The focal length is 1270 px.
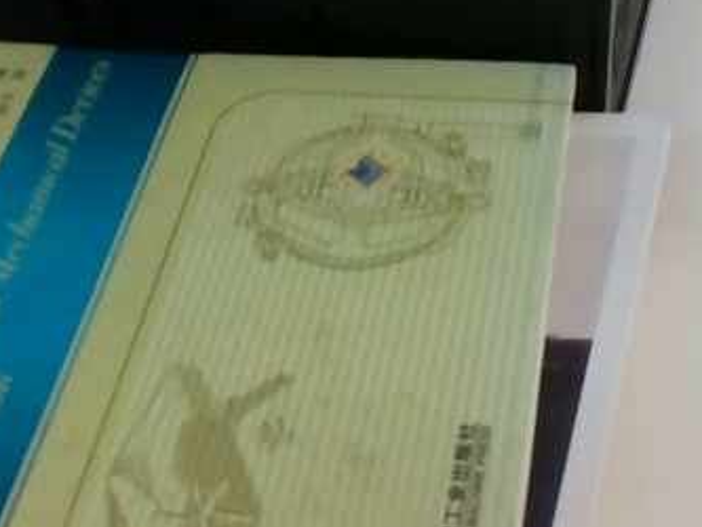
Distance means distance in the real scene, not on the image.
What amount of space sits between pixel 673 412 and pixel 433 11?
0.425ft

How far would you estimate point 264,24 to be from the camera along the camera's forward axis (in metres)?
0.375

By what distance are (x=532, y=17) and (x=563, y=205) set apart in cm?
5.2

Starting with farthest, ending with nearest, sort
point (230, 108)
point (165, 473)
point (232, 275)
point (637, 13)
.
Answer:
point (637, 13), point (230, 108), point (232, 275), point (165, 473)

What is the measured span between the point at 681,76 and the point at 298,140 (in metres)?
0.158

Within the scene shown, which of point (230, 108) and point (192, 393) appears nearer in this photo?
point (192, 393)

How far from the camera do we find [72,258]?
1.084 ft

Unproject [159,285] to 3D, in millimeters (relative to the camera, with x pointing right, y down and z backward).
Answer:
(-48, 6, -321)

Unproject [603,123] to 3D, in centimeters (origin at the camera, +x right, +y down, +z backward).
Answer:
(7.2, -4.0, -36.4)

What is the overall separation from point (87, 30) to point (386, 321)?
15.5cm

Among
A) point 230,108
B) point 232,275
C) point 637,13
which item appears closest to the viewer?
point 232,275

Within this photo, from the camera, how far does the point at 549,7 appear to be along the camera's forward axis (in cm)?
34.4

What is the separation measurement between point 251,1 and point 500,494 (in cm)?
17.1

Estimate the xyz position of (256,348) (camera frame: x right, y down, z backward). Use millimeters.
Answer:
(-23, 20, -304)

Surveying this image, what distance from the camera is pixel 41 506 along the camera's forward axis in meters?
0.284

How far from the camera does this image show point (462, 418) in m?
0.285

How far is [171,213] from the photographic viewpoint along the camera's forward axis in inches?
13.23

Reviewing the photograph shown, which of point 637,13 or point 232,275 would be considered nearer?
point 232,275

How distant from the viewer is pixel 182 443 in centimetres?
29.0

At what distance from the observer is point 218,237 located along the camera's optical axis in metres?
0.328

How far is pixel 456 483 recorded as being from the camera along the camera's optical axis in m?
0.275

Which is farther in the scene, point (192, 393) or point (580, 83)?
point (580, 83)

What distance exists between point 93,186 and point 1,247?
1.17 inches
